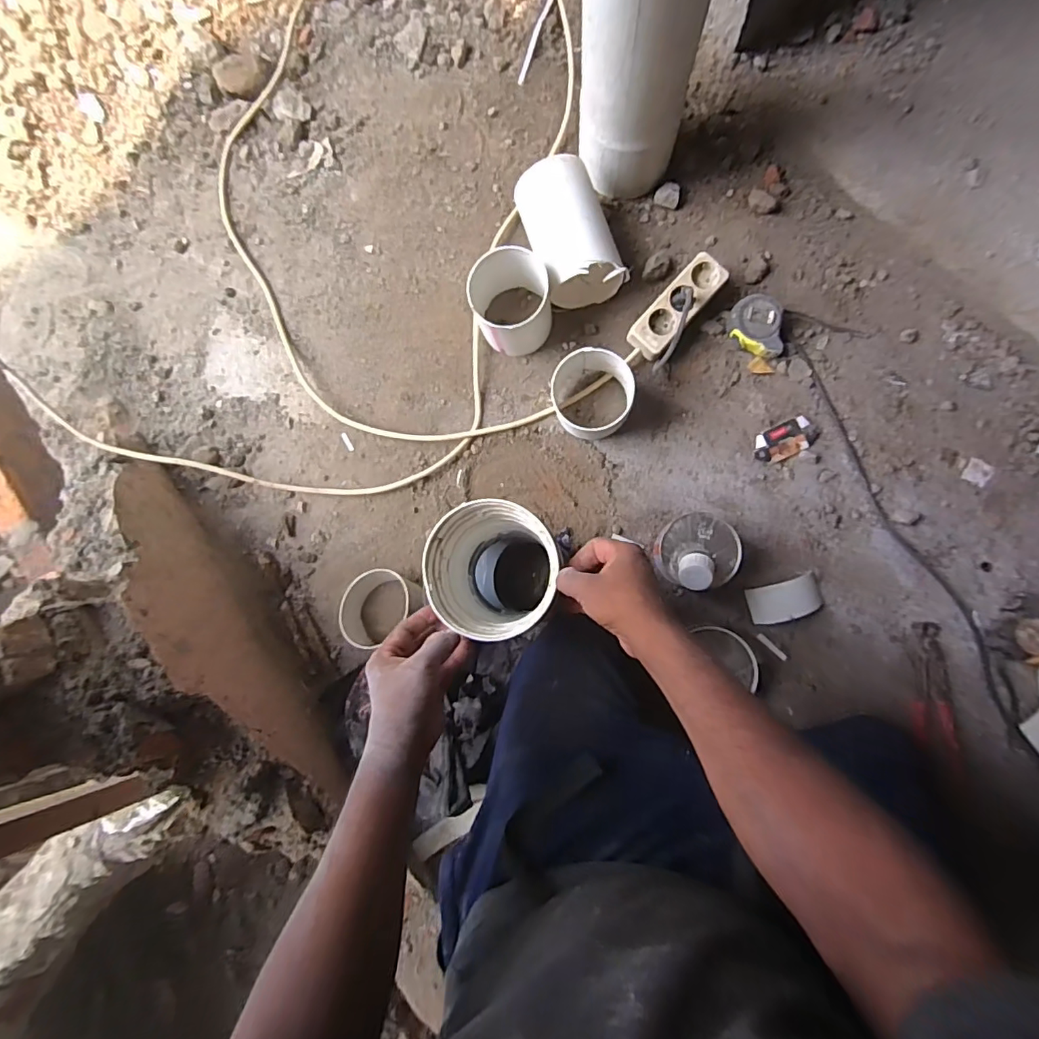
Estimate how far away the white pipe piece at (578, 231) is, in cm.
79.8
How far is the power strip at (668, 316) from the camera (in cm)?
80.0
